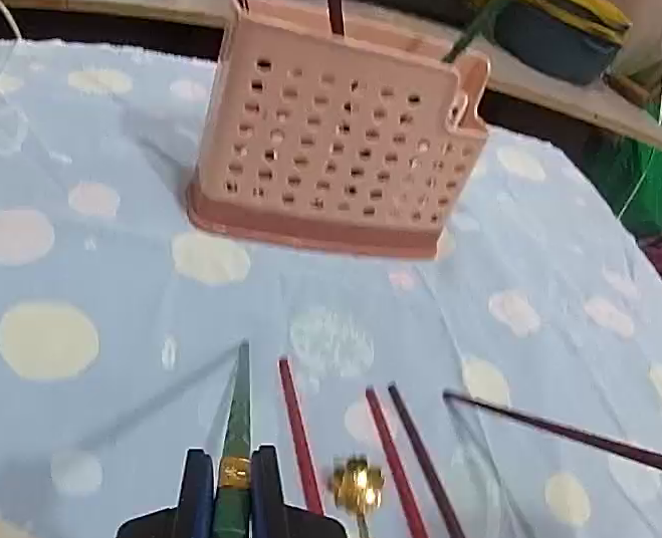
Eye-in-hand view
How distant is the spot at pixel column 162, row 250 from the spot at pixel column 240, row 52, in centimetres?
12.9
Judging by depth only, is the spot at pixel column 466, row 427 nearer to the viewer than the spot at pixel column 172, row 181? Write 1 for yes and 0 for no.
1
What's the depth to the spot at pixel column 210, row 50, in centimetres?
78.5
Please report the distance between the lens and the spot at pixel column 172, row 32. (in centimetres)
74.2
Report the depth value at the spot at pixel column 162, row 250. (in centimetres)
36.9
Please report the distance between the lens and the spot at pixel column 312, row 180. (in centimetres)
39.1
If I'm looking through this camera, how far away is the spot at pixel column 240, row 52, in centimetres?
33.3
